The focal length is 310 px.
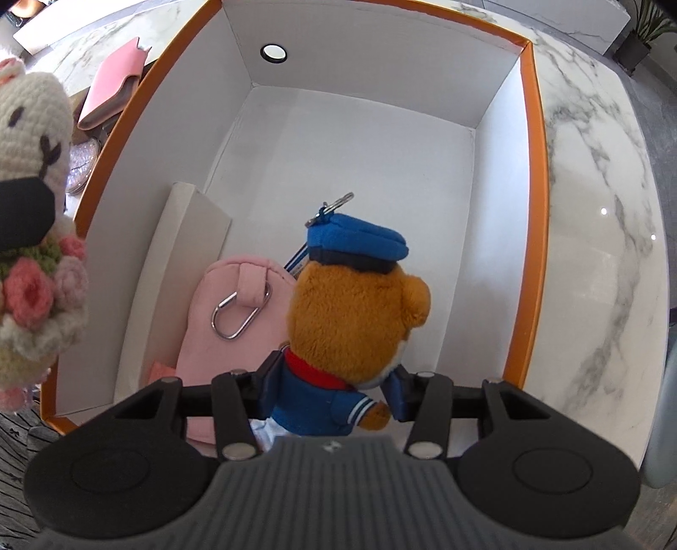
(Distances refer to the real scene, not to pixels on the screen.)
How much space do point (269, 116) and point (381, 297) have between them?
0.21 metres

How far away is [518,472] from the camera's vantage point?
4.6 centimetres

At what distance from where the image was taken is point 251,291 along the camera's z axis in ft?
0.61

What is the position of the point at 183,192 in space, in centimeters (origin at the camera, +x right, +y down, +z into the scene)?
(-9.2, -5.7, 17.5)

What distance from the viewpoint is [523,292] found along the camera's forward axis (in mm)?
115

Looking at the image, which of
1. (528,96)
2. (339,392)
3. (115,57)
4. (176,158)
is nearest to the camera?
(339,392)

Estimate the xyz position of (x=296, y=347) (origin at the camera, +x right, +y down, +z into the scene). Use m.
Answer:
(-0.013, 0.022, 0.111)

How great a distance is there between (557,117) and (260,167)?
306 millimetres

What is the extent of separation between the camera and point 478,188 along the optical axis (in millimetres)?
213

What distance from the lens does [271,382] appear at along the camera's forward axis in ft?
0.34

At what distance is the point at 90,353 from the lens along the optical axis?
142 millimetres

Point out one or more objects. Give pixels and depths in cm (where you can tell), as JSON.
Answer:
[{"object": "sailor bear", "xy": [350, 321], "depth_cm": 10.5}, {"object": "white slab", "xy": [177, 270], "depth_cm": 18.0}, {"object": "bunny", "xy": [33, 203]}, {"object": "pink pouch", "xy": [237, 321], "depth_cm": 18.8}]

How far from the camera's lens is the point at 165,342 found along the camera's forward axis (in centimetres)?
17.7

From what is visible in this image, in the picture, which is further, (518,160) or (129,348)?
(129,348)

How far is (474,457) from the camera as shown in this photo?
0.172 feet

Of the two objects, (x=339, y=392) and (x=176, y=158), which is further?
(x=176, y=158)

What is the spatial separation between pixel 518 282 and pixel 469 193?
130 millimetres

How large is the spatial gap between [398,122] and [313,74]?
0.08 m
